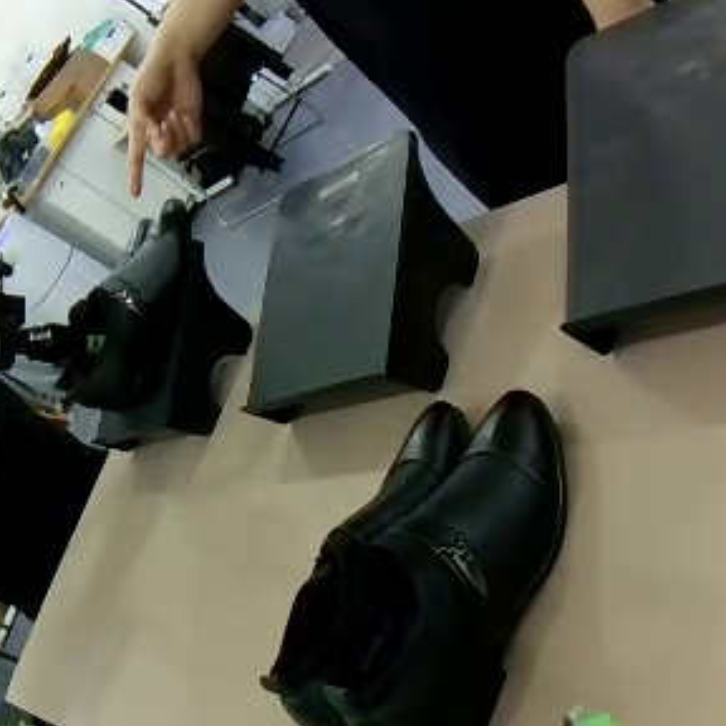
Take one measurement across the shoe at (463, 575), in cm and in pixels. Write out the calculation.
True size ≈ 10.9 cm
Edge pixels: (374, 539), (528, 602)
Apparent size = sqrt((528 - 374)^2 + (602 - 539)^2) = 166 px
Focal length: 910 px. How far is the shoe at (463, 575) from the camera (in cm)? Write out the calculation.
Depth = focal length * true size / apparent size = 910 * 10.9 / 166 = 59.8 cm
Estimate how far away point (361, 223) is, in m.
0.81
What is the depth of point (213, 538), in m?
0.97
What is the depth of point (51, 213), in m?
3.82
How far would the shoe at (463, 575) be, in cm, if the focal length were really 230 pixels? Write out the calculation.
Depth = focal length * true size / apparent size = 230 * 10.9 / 166 = 15.1 cm
